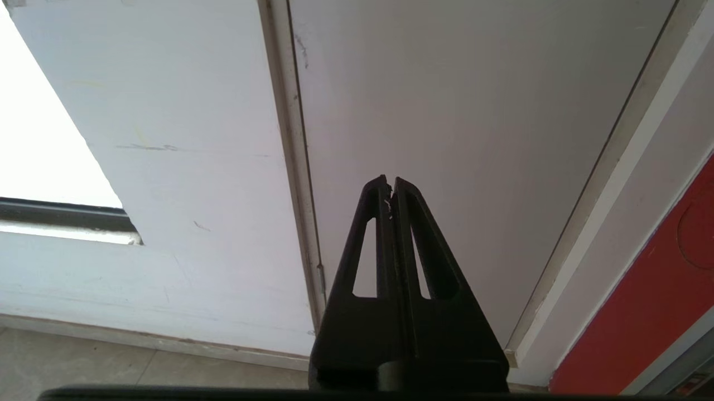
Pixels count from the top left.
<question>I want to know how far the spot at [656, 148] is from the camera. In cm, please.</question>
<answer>Maybe 52.8 centimetres.</answer>
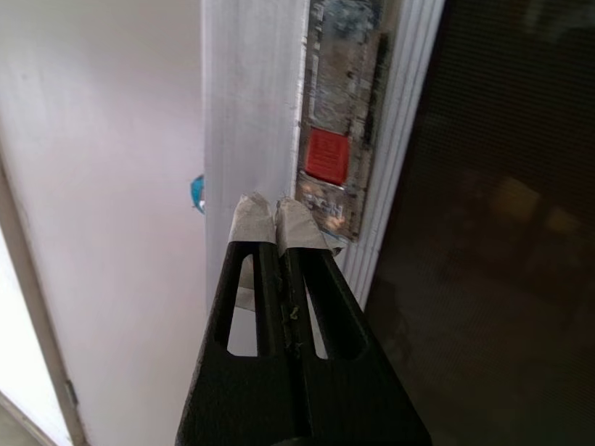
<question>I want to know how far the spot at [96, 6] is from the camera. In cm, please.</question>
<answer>Maybe 43.3 centimetres.</answer>
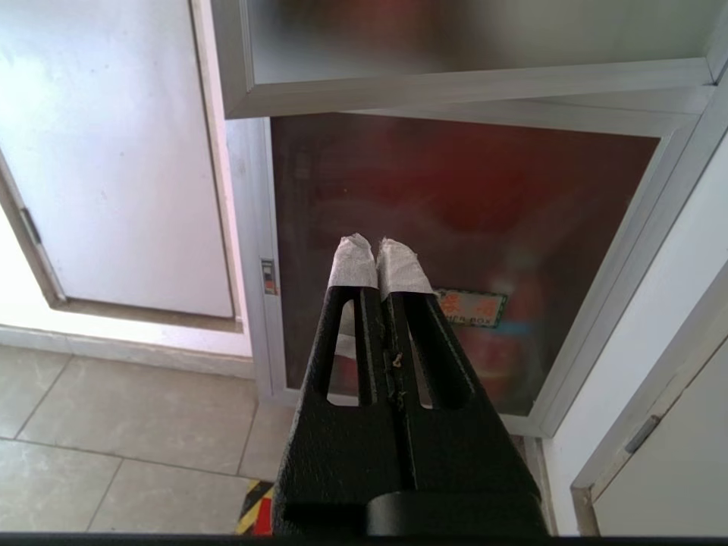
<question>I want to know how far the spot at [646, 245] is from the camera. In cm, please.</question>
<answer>Maybe 72.1 centimetres.</answer>
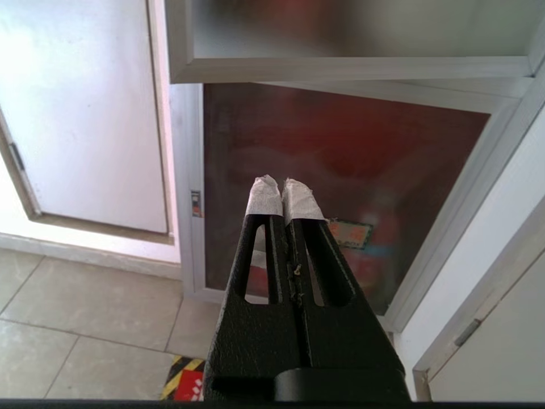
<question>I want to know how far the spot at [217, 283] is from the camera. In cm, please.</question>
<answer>Maybe 107.8 centimetres.</answer>
